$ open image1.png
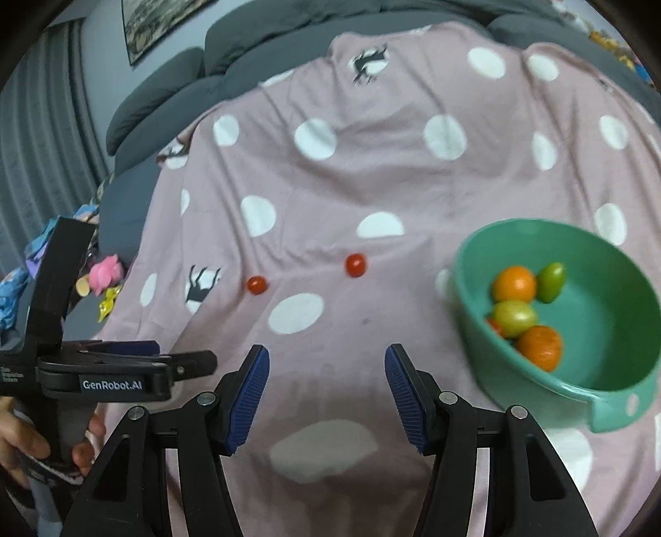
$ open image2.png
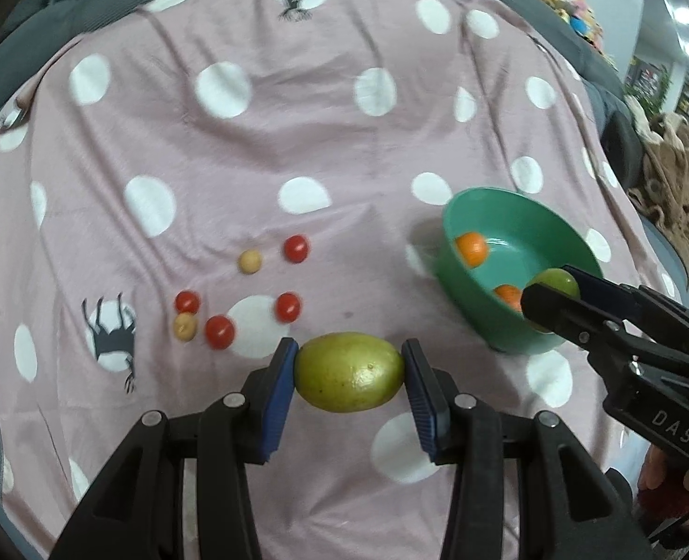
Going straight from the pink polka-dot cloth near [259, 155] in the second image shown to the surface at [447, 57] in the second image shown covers 33 cm.
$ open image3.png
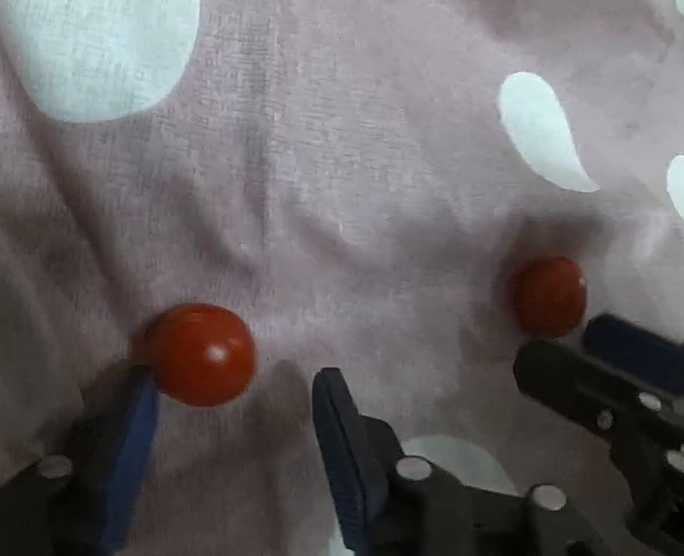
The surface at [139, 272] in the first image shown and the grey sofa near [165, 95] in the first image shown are 63 cm apart.
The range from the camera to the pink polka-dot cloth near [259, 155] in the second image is 32 cm.
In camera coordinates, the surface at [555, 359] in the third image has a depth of 13 cm.
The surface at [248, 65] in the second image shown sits 25 cm from the camera.
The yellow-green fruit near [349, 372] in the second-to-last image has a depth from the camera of 10 cm.
